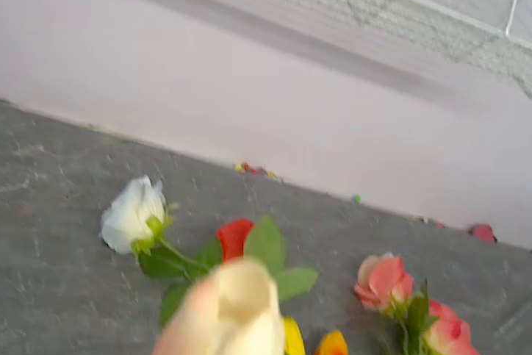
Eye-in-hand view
(1) Which vertical line of a 3x3 composition grid lies closer to the pinkish-red bloom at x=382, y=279: right or left?
Solution: right
(2) If each half of the frame held a separate inventory, which half's inventory, right or left, would contain the pinkish-red bloom?
Solution: right
